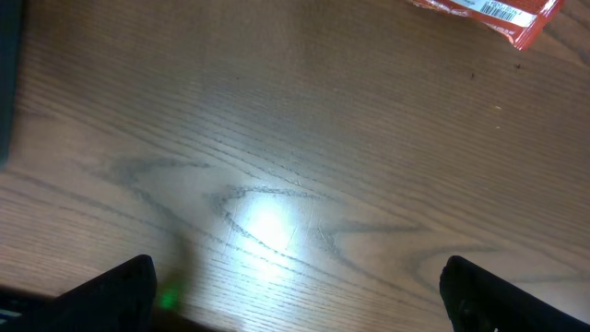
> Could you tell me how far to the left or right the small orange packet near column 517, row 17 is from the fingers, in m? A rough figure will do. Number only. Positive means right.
0.16
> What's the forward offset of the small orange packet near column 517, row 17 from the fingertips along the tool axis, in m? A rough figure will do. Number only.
0.17
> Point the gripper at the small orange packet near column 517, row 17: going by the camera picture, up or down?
up
